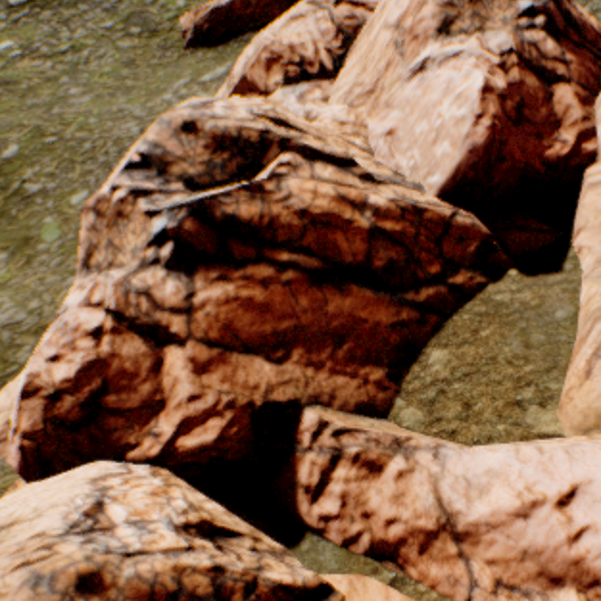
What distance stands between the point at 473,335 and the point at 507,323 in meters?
1.26

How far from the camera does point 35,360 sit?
772 inches

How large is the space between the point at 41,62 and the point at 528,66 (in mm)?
34106

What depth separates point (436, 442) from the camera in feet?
56.4

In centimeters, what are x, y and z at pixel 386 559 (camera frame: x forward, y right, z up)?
(1594, 236, -718)

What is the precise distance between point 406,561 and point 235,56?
3538 cm

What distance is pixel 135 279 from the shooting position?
2031 cm

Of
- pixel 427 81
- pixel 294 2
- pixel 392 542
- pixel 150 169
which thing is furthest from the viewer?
pixel 294 2

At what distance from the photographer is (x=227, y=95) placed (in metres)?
36.2

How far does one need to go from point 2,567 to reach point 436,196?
18.6 metres

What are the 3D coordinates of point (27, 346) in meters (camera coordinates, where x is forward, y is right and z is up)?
(27.29, -10.56, -2.18)

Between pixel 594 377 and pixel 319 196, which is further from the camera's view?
pixel 319 196

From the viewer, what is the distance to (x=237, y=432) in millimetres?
17997

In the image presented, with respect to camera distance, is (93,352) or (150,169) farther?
(150,169)

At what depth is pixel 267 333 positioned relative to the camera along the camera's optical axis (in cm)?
1968

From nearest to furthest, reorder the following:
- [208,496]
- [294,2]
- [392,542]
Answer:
[392,542] < [208,496] < [294,2]

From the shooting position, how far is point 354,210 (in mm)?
22099

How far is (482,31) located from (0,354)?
23.5m

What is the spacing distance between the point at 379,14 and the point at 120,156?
15.0 m

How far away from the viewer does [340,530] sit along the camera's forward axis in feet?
55.2

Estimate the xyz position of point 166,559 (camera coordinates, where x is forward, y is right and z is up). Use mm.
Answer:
(13764, -2963, -5855)

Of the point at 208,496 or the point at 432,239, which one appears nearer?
the point at 208,496

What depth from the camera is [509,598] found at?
1375cm
